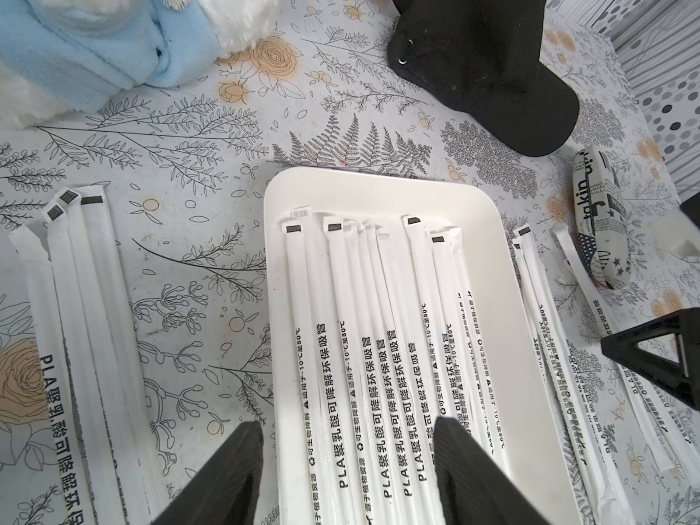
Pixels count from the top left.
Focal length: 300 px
1. need to line up on the shallow white tray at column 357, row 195, how much each way
In centimetres, please. No need to be exact.
right: 1cm, up: 3cm
2. How much distance separates the camera from the shallow white tray? In centimetres, please. No need to be exact.
22cm
